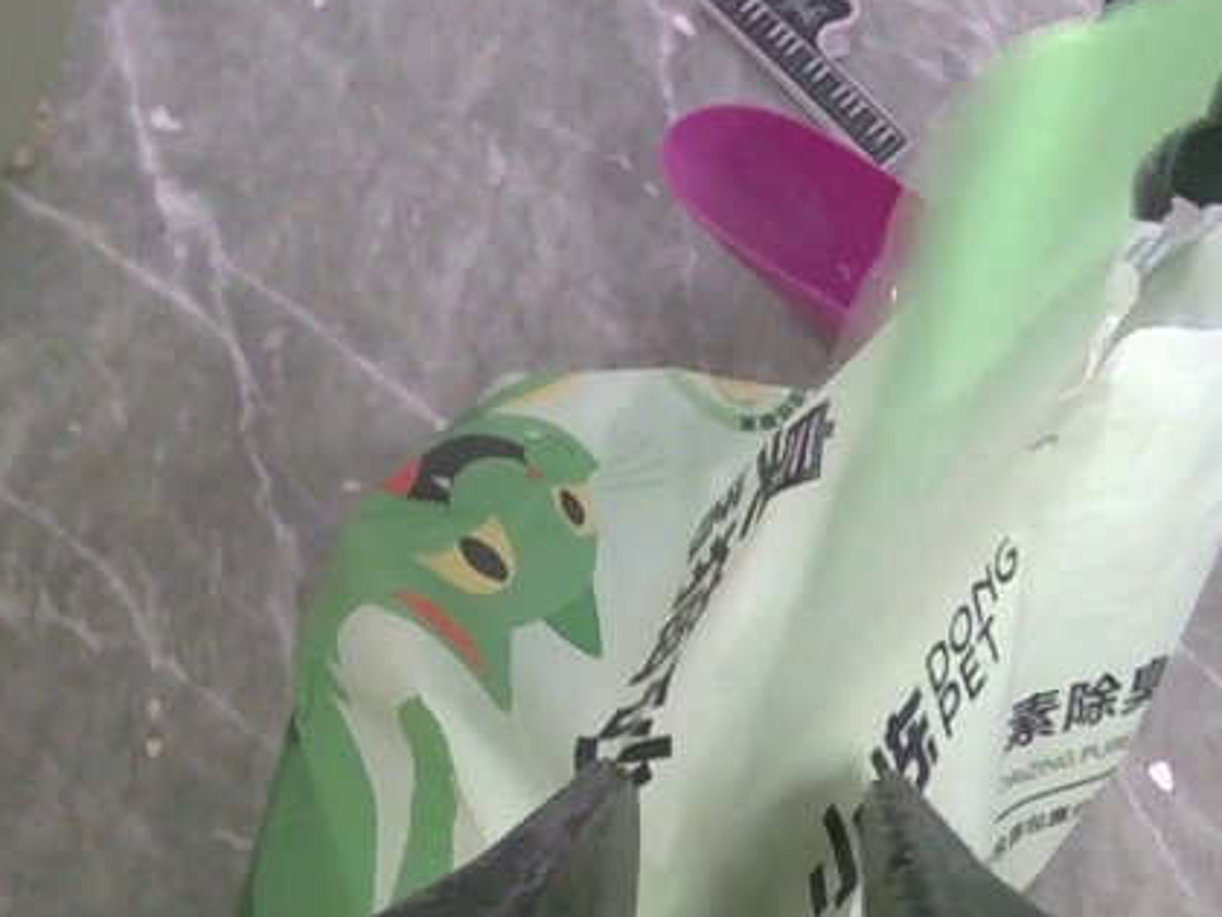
(1) How wide does the scoop at pixel x=772, y=181 measure?
Solution: About 2.9 inches
(2) How much distance separates the camera from the scoop at pixel x=772, y=181?
Solution: About 16.0 inches
